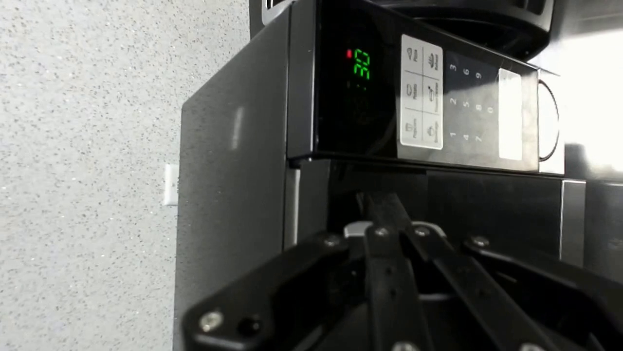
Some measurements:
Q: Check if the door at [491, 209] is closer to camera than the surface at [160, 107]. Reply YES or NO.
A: YES.
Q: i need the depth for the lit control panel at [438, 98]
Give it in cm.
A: 22.9 centimetres.
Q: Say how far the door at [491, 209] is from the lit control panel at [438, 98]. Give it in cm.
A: 8.6 centimetres.
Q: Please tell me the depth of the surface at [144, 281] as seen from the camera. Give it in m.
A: 0.628 metres.
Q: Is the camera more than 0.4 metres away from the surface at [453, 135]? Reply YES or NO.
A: NO.
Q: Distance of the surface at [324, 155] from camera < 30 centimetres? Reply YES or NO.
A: YES.
